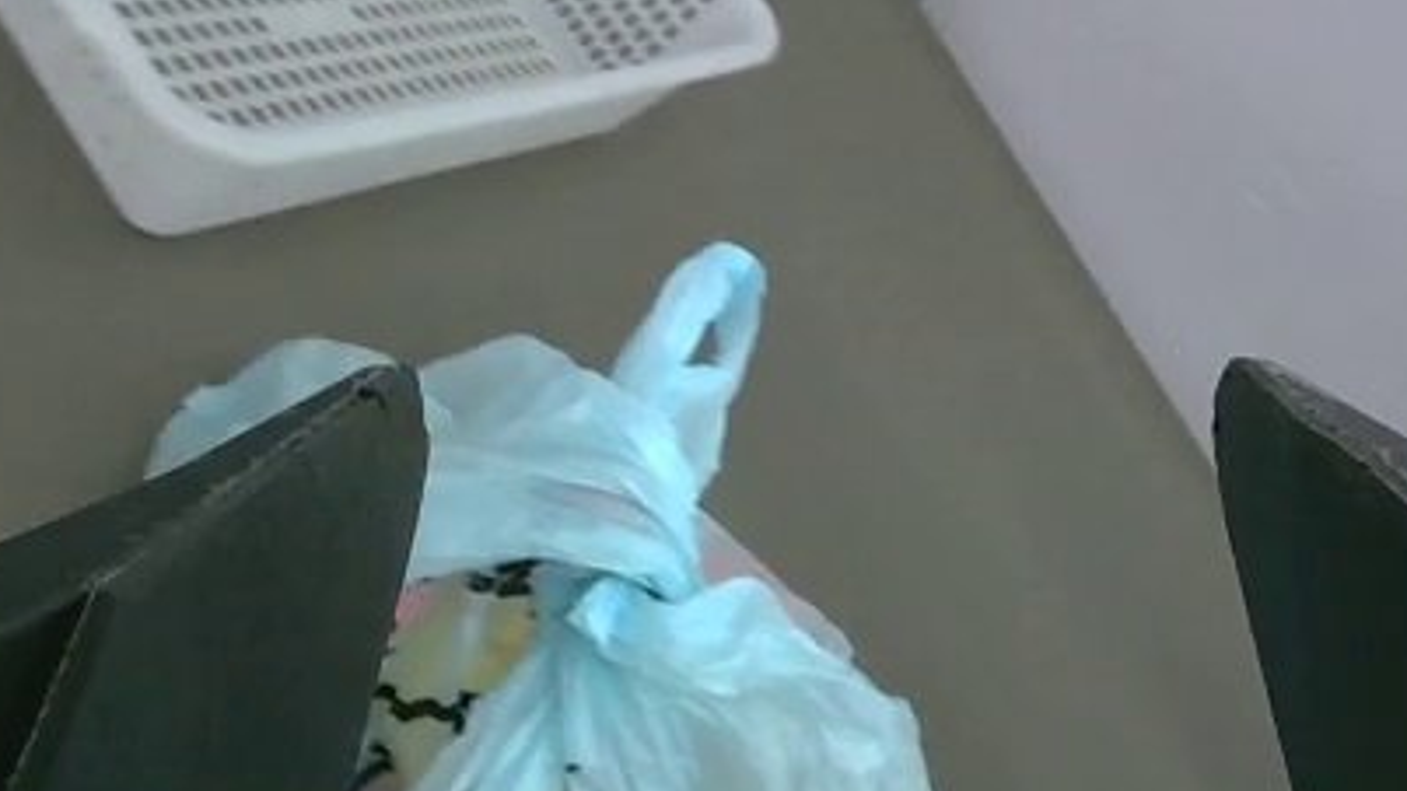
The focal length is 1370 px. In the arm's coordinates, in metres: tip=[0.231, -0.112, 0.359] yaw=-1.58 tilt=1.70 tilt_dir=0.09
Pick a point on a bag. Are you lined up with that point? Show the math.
Bag: pixel (736, 782)
Where the gripper would land, going straight down: below the picture
Gap right in the picture ≈ 0.125 m
Gap up in the picture ≈ 0.083 m
Picture right, in the arm's axes = (cos(yaw), sin(yaw)) = (cos(-1.58), sin(-1.58)) = (-0.009, -1.000)
Picture up, in the arm's axes = (-sin(yaw), cos(yaw)) = (1.000, -0.009)
Move = gap right · picture right + gap up · picture up = 0.125 · (-0.009, -1.000) + 0.083 · (1.000, -0.009) = (0.082, -0.126) m
Target = tip + move = (0.231, -0.112) + (0.082, -0.126) = (0.313, -0.238) m
Length of the move = √(0.082² + (-0.126)²) = 0.150 m
Lined up (within 0.02 m)? 0.150 ≥ 0.02, so no
